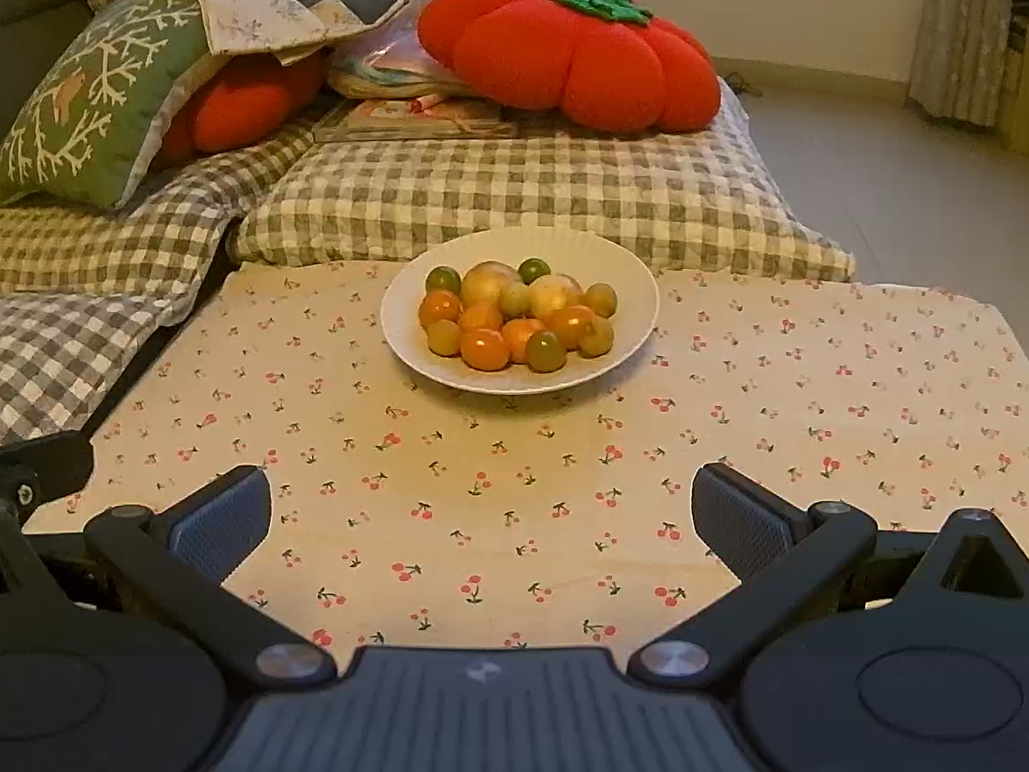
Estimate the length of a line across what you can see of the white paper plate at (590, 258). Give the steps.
True size ≈ 21.1 cm
Edge pixels: (380, 311), (658, 311)
Size in pixels = 658 − 380 = 278 px
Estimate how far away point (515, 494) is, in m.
0.402
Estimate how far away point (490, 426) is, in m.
0.454
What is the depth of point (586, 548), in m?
0.363
